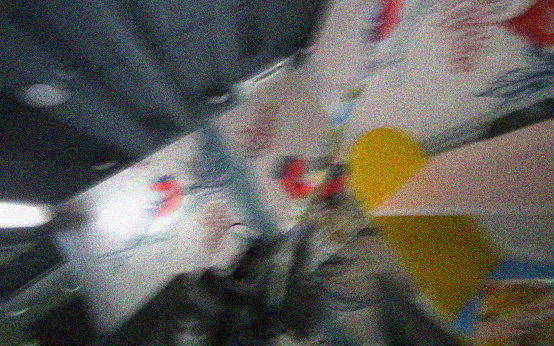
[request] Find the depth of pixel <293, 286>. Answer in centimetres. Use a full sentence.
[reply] The camera sees pixel <293, 286> at a depth of 18.3 cm.
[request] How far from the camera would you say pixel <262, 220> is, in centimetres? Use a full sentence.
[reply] The depth at pixel <262, 220> is 73.2 cm.
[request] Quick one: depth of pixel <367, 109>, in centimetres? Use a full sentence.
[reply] The photo places pixel <367, 109> at a depth of 72.5 cm.
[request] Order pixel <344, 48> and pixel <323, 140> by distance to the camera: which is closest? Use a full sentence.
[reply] Depth-wise, of pixel <344, 48> and pixel <323, 140>, the nearer is pixel <344, 48>.
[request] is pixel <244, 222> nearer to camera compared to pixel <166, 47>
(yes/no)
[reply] yes
